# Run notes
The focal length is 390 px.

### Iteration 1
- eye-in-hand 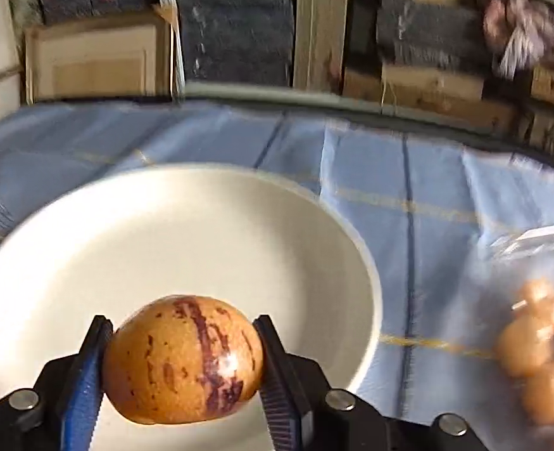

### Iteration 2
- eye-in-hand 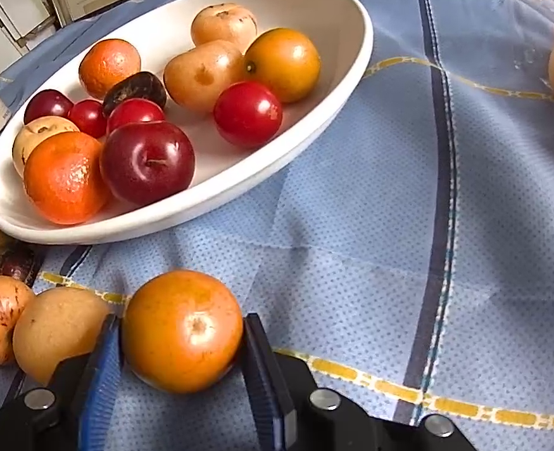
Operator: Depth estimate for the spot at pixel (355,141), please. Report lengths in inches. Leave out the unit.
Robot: 7.0
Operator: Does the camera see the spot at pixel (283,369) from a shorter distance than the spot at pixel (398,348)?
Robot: yep
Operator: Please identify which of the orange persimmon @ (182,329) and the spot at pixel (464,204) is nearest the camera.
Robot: orange persimmon @ (182,329)
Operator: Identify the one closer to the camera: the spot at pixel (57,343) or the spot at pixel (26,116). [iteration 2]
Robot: spot at pixel (57,343)
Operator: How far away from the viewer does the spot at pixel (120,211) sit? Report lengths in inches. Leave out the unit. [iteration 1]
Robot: 11.9
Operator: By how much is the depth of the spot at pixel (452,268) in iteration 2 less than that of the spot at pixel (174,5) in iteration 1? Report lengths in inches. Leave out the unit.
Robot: 39.0
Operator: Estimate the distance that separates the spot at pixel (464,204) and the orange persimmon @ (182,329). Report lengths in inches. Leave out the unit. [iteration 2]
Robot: 4.5
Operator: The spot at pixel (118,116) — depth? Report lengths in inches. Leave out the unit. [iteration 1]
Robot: 20.7
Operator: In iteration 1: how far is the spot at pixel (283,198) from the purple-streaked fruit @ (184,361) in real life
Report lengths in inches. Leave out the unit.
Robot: 8.9
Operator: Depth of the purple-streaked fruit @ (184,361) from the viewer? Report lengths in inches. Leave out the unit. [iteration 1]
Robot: 3.4
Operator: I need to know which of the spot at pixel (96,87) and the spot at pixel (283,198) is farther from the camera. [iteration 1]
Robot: spot at pixel (96,87)
